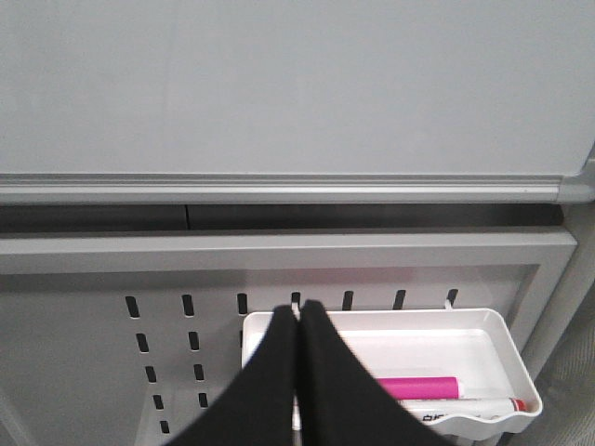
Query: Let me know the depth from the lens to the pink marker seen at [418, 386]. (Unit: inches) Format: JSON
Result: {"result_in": 12.2}
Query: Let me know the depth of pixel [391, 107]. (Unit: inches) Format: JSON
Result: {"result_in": 9.5}
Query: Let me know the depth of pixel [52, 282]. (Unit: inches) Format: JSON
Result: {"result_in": 12.2}
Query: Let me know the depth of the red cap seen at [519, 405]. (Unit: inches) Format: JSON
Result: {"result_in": 11.9}
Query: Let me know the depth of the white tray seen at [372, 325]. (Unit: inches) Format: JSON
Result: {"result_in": 13.8}
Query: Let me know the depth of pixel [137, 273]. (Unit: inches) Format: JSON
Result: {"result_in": 12.3}
